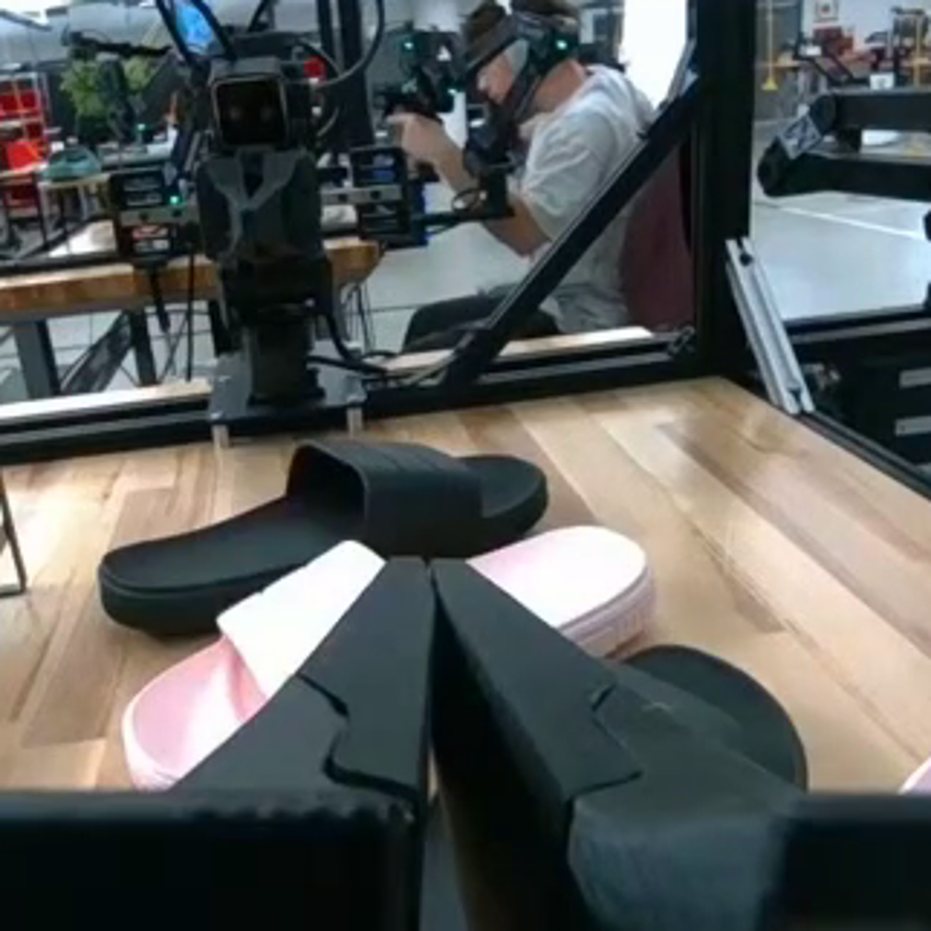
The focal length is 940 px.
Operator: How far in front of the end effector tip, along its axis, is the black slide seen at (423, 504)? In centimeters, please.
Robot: 36.8 cm
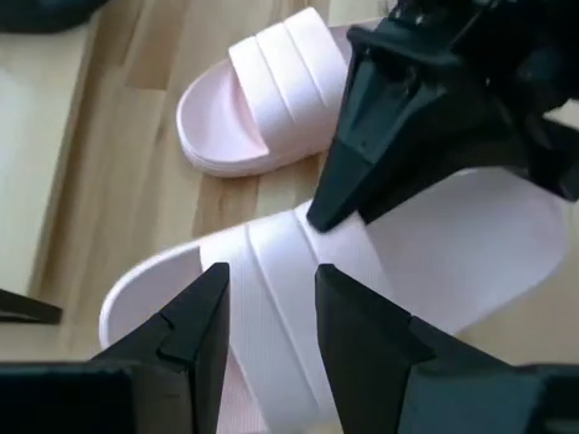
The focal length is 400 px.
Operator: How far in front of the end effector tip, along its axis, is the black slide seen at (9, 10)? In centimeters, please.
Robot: 23.4 cm
